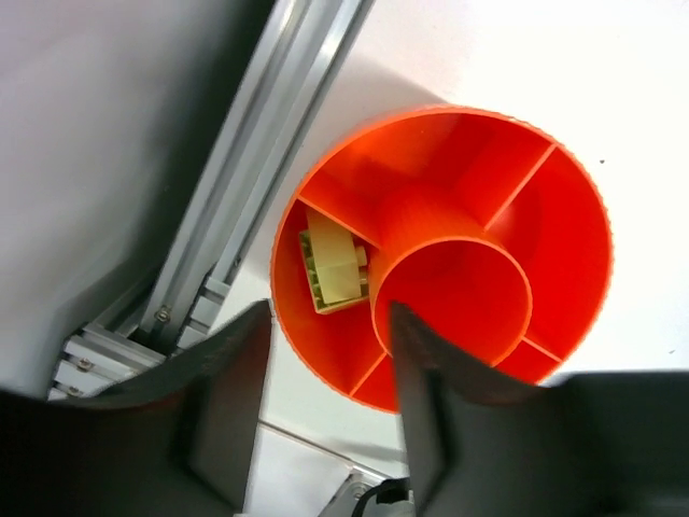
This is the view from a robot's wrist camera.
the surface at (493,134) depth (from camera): 0.208 m
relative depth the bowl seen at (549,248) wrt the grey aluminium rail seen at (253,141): -0.069 m
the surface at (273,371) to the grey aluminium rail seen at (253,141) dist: 0.168 m
